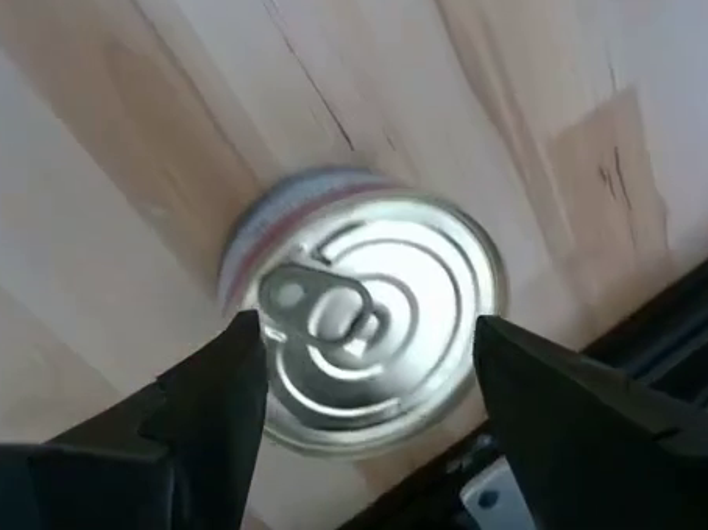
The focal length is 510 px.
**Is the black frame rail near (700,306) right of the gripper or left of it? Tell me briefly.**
Right, no doubt.

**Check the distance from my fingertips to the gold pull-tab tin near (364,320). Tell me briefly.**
It's 3.2 cm.

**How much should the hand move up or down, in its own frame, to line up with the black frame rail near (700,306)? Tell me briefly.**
Move the gripper 5.1 cm down.

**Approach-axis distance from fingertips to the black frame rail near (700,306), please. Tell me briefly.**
11.6 cm in the pointing direction.

